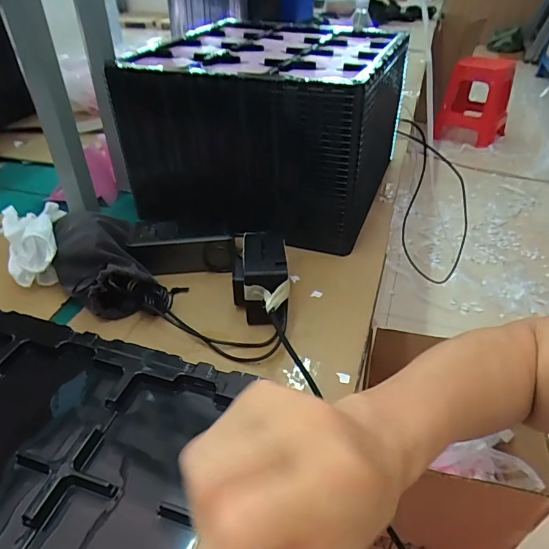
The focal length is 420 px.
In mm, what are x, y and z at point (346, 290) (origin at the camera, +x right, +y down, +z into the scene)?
(87, 19, 512)

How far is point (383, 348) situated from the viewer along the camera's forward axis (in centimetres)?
80.2

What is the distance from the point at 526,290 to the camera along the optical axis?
1540mm

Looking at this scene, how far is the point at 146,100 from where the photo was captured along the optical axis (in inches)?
21.48

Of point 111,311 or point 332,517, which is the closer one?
point 332,517

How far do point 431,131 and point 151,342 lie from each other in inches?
95.47

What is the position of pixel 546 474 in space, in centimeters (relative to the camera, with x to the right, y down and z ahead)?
(37.2, 27.4, 58.1)

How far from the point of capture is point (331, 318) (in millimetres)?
478

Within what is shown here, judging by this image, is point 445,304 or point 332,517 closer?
point 332,517

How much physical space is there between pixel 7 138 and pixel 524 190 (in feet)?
7.152

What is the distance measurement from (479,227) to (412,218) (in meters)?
0.289

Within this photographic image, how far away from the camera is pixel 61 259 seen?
499 mm

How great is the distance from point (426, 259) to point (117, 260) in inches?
59.42

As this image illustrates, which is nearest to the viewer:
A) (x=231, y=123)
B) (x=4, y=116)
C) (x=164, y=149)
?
(x=231, y=123)

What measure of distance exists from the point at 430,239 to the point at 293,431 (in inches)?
70.86

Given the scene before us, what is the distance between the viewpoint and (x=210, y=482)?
150 mm

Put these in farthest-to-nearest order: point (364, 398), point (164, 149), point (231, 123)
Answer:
1. point (164, 149)
2. point (231, 123)
3. point (364, 398)

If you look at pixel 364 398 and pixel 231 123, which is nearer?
pixel 364 398

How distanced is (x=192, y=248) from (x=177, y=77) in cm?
20.4

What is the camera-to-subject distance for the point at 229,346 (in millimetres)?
436

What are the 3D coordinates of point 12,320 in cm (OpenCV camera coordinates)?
(-22.7, 3.9, 36.7)

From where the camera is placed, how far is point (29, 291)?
512 mm

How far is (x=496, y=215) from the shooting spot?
194.1cm
